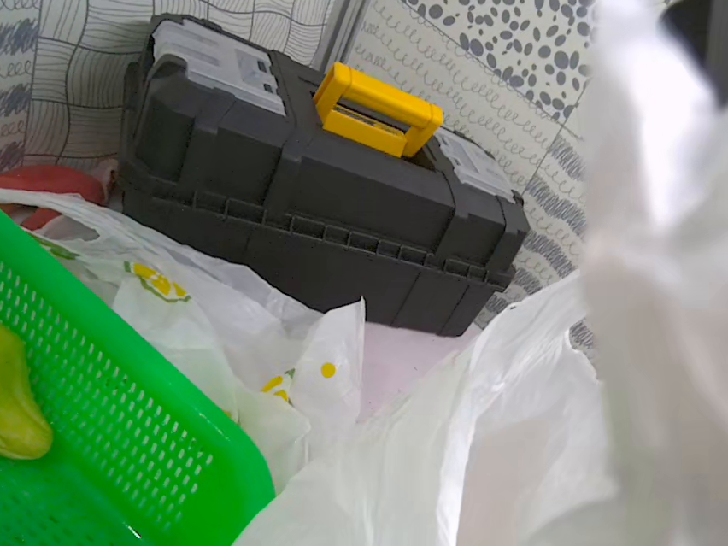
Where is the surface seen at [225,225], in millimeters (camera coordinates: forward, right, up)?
(551, -115, 36)

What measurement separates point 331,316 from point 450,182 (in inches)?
8.07

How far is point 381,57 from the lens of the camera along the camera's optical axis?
0.867 meters

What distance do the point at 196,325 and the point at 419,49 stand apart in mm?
521

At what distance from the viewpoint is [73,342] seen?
40.4 cm

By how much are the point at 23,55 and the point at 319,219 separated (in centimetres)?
27.6

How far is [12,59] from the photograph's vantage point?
0.587 meters

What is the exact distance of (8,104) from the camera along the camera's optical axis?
0.607m

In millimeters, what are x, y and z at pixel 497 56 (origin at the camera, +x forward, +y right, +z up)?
(763, 180, 261)

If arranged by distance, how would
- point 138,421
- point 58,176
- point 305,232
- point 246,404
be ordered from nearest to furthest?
point 138,421 → point 246,404 → point 305,232 → point 58,176

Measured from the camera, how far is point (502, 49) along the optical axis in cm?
75.7

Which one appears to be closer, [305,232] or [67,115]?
[305,232]

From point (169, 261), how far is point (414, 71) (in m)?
0.462

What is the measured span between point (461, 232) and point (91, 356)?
36.3cm

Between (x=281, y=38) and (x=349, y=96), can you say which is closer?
(x=349, y=96)

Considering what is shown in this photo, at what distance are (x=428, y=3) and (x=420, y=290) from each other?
38.2cm

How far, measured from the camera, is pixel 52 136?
2.158 feet

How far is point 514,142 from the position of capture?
2.535 ft

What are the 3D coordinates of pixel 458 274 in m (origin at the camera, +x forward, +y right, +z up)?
(0.651, 0.111, -0.002)

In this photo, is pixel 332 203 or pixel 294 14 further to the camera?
pixel 294 14

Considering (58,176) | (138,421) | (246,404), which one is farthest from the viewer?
(58,176)

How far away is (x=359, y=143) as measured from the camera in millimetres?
610

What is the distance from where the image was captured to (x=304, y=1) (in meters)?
0.809
